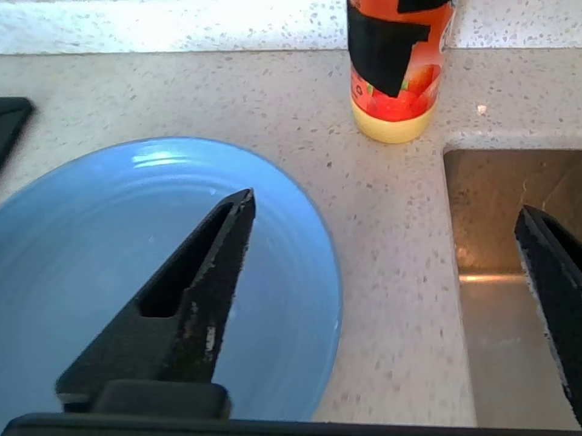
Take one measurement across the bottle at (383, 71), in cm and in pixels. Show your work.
Actual size ≈ 5.2 cm
Edges: (351, 71), (441, 71)
Size in pixels = 441 - 351 = 90 px
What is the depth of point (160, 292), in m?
0.083
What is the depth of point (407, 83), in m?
0.220
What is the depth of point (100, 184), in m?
0.231
